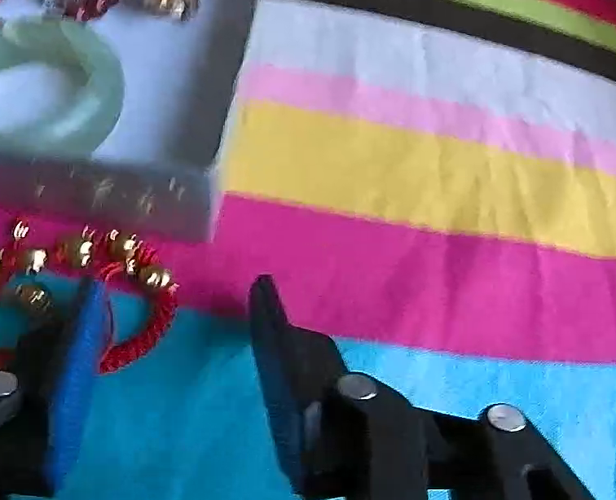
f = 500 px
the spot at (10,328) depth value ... 11.6 centimetres.
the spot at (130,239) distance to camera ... 13.3 centimetres.
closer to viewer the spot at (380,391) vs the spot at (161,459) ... The spot at (380,391).
